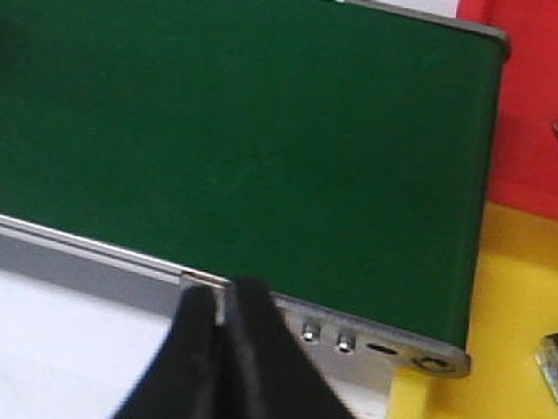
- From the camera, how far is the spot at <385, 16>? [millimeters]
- 365 millimeters
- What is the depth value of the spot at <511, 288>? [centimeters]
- 38.8 centimeters
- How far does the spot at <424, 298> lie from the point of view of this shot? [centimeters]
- 31.1 centimeters
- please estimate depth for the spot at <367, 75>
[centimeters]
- 35.2 centimeters
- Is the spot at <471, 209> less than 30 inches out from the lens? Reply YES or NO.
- YES
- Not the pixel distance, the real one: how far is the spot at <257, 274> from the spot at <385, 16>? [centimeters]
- 13.9 centimeters
